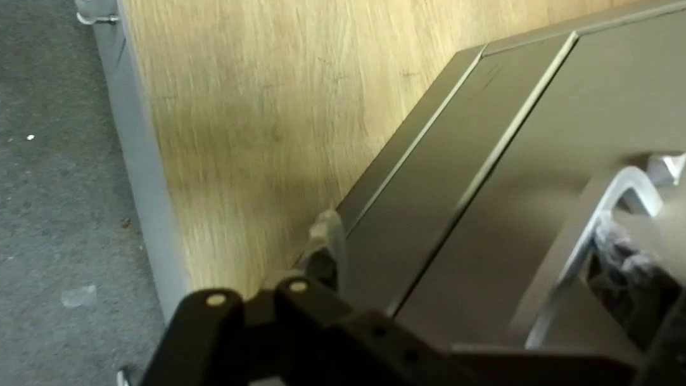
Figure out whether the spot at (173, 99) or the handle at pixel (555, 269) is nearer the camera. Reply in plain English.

Of the handle at pixel (555, 269) and the spot at (173, 99), the camera is closer to the handle at pixel (555, 269).

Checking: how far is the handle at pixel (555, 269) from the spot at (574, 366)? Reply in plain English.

The segment joining the handle at pixel (555, 269) and the spot at (574, 366) has a length of 0.07 m.

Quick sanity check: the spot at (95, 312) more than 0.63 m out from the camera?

yes

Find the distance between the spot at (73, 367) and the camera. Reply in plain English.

The range from the camera to the spot at (73, 367) is 1.12 m.

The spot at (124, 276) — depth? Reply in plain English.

From where the picture was taken, the spot at (124, 276) is about 1.16 m away.

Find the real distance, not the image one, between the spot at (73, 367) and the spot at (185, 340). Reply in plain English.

Between the spot at (73, 367) and the spot at (185, 340), the distance is 1.25 m.

